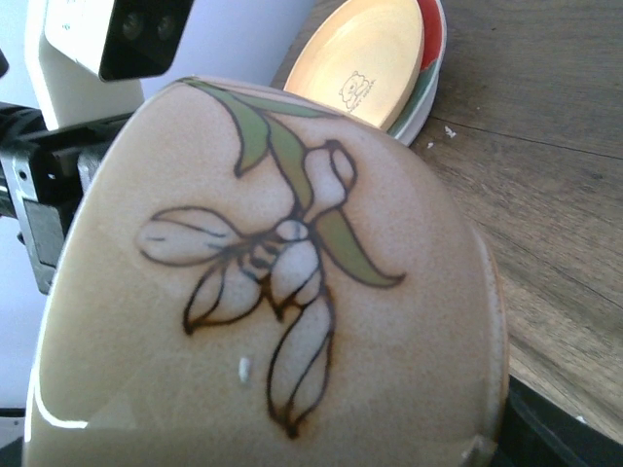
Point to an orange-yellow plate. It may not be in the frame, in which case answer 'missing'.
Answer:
column 375, row 58
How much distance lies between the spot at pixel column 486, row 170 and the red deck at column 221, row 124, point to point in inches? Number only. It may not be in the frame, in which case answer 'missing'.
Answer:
missing
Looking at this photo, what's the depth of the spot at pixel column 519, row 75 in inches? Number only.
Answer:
11.8
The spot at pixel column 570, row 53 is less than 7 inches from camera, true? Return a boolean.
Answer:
false
